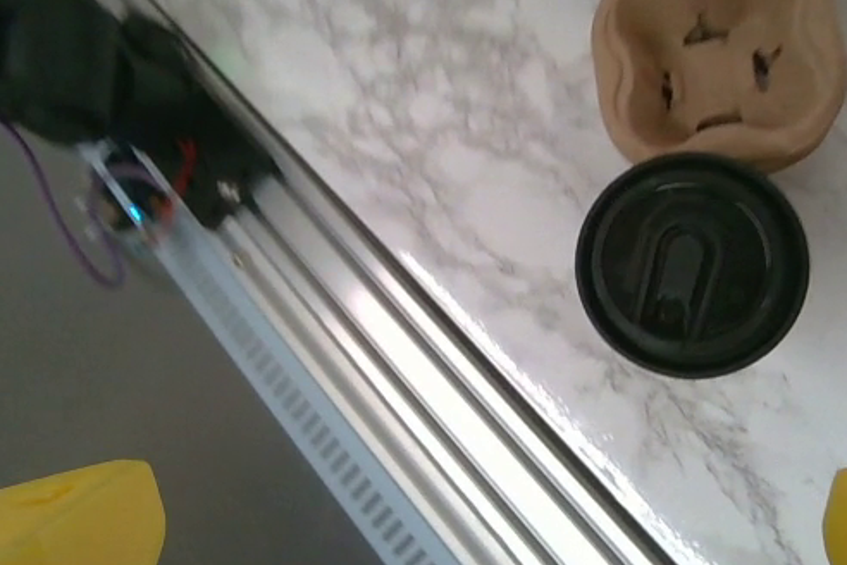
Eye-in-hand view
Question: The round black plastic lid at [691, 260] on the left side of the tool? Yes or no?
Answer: no

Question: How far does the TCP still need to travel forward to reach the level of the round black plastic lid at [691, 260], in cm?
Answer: approx. 15.6 centimetres

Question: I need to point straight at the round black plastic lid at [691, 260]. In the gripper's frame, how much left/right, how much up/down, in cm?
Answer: right by 7.3 centimetres / down by 4.1 centimetres

